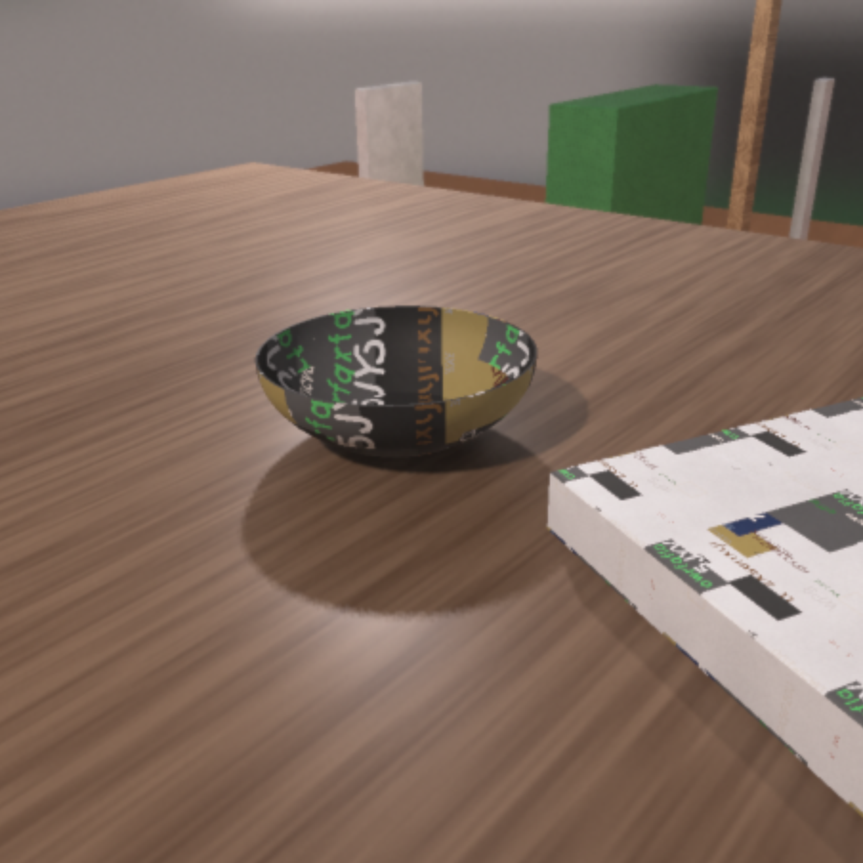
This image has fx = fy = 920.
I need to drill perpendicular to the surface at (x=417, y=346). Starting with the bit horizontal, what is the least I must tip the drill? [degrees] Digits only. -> 37
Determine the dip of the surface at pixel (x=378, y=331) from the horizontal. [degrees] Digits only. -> 68
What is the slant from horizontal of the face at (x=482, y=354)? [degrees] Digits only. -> 56
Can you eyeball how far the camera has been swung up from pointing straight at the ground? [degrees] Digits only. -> 64
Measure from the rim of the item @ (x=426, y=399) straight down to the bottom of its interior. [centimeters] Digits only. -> 3.2
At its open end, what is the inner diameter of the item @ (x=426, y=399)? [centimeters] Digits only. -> 11.0
